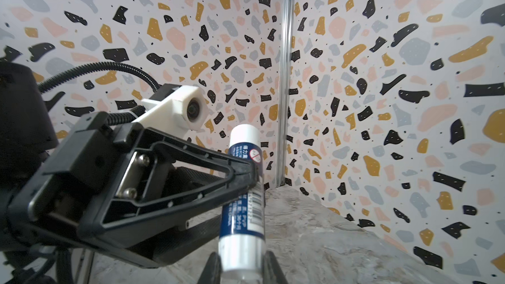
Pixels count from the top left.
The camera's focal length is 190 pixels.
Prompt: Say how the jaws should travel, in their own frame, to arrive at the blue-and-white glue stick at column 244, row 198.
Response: right by 2 mm; up by 20 mm; forward by 20 mm

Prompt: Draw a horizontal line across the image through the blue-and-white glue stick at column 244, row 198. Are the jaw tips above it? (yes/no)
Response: no

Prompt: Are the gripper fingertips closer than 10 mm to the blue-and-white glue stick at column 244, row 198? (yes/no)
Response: no

